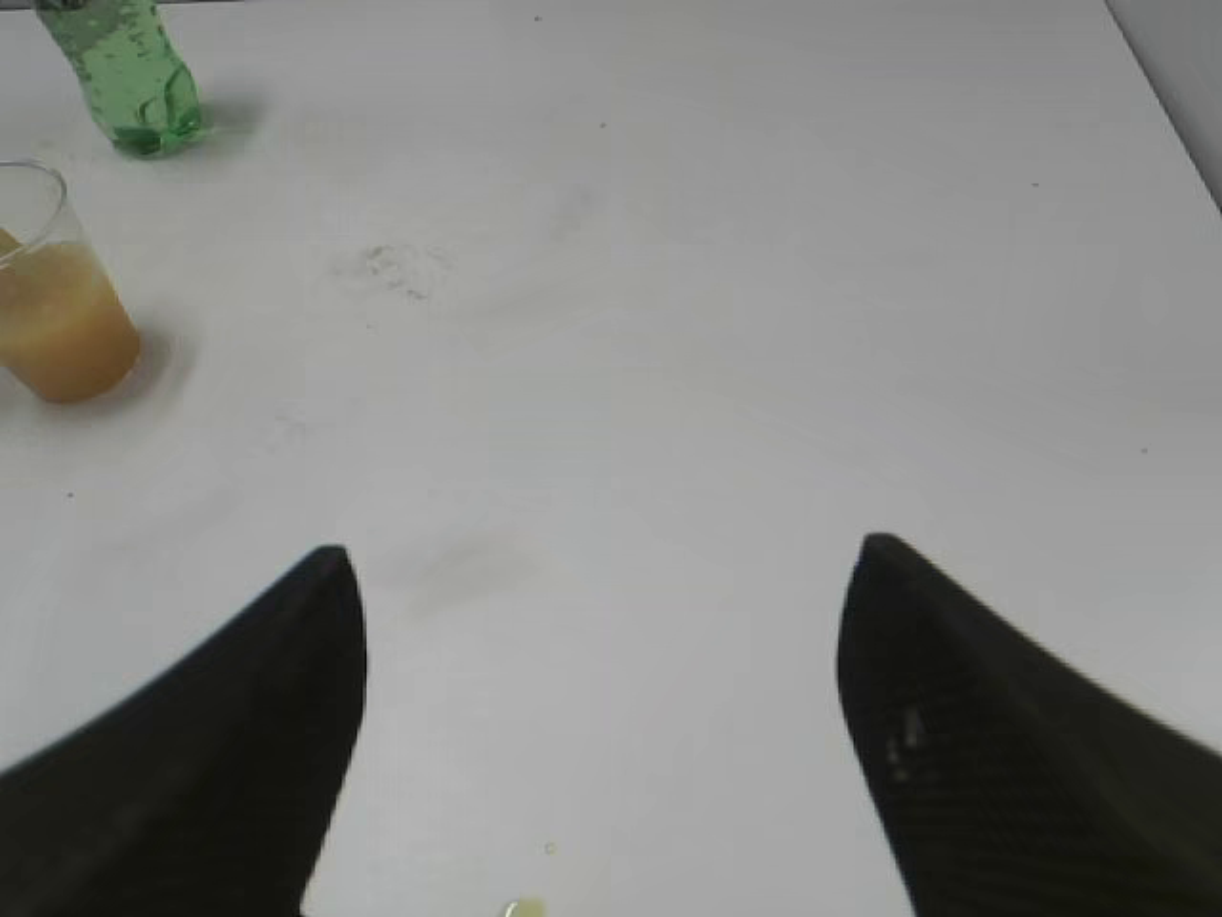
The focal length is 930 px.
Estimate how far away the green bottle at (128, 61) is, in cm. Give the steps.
Physical span: about 5.3 cm
Opposite edges: (83, 86), (169, 40)
Span in pixels = sqrt((169 - 83)^2 + (86 - 40)^2) = 98 px
Distance = focal length * physical span / span in pixels = 930 * 5.3 / 98 = 50.3 cm
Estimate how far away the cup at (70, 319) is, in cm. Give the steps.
Physical span: about 9.0 cm
Opposite edges: (70, 203), (70, 402)
Span in pixels = 402 - 203 = 199 px
Distance = focal length * physical span / span in pixels = 930 * 9.0 / 199 = 42.1 cm
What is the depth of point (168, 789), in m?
0.069
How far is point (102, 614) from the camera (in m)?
0.369
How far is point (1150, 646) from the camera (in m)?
0.345
